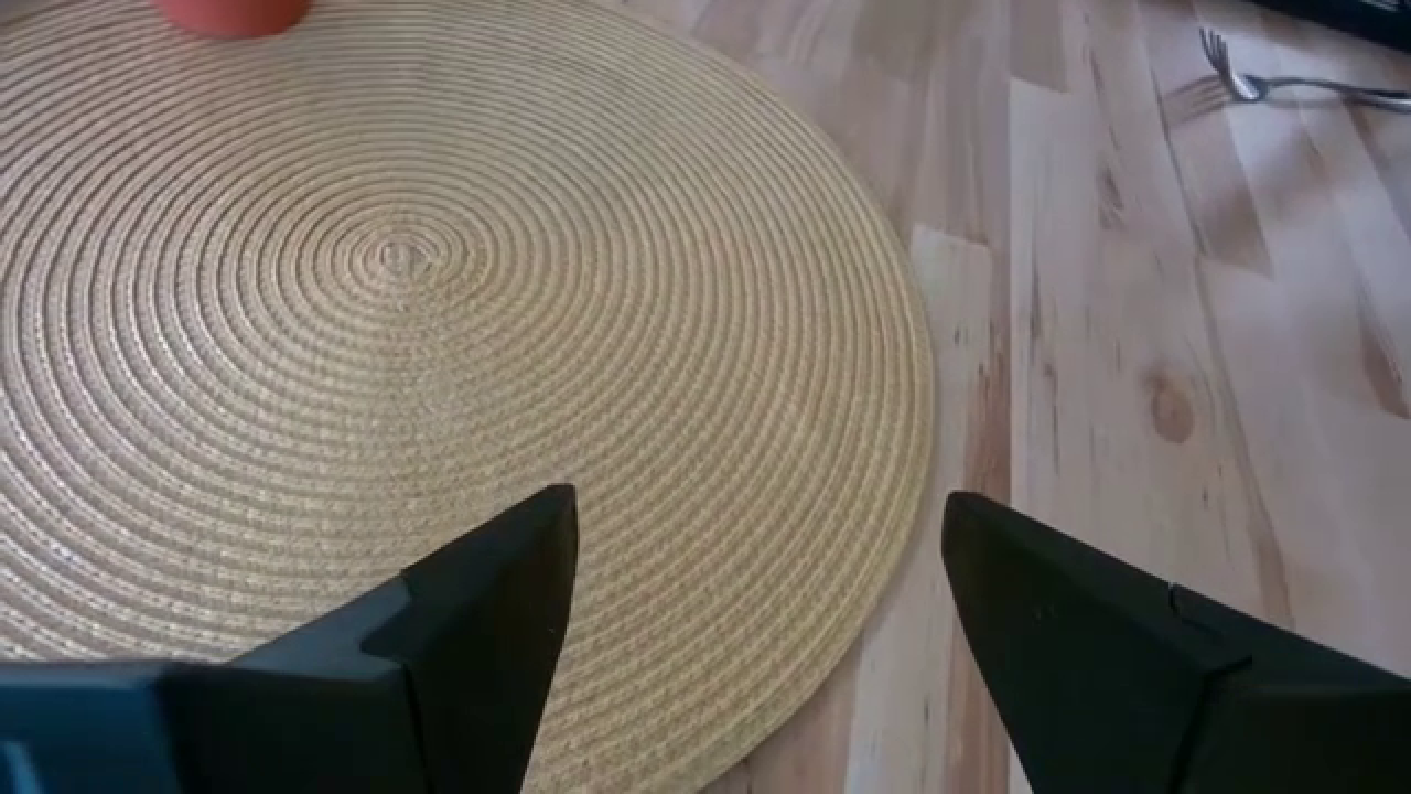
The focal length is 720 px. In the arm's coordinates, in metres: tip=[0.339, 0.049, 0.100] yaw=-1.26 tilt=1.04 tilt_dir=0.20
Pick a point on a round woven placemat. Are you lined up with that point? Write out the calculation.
Round woven placemat: at (444, 254)
Spot straight below the gripper: (681, 707)
Error right in the picture ≈ -0.090 m
Error up in the picture ≈ 0.142 m
Picture right, in the arm's axes = (cos(yaw), sin(yaw)) = (cos(-1.26), sin(-1.26)) = (0.306, -0.952)
Picture up, in the arm's axes = (-sin(yaw), cos(yaw)) = (0.952, 0.306)
Move = error right * picture right + error up * picture up = -0.090 * (0.306, -0.952) + 0.142 * (0.952, 0.306) = (0.108, 0.129) m
Goal = tip + move = (0.339, 0.049) + (0.108, 0.129) = (0.447, 0.178) m
Distance to move = sqrt(0.108^2 + 0.129^2) = 0.168 m
Lined up (within 0.02 m)? 0.168 >= 0.02, so no
